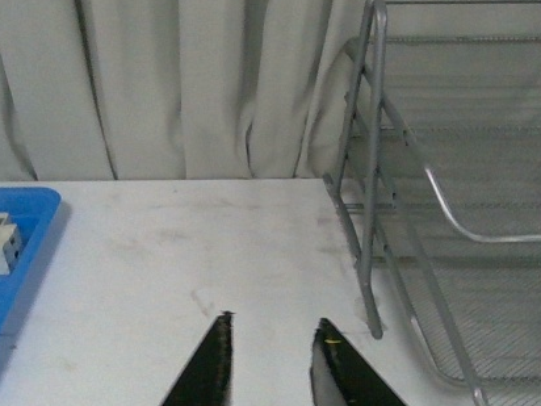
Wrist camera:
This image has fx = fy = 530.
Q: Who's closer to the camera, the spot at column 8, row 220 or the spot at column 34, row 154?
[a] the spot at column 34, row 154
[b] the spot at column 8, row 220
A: b
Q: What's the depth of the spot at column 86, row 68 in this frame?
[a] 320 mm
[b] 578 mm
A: b
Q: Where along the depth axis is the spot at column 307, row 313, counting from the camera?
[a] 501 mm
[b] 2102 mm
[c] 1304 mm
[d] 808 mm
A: a
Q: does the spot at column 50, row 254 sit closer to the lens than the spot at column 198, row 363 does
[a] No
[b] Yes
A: a
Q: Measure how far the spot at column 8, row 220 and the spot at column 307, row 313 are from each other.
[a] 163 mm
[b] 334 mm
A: b
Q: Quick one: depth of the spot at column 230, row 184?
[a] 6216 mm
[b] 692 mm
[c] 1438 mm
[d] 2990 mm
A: b
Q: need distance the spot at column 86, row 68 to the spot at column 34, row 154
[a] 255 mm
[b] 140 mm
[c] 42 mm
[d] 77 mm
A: b
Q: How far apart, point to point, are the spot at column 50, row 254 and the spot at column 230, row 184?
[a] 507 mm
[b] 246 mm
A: b
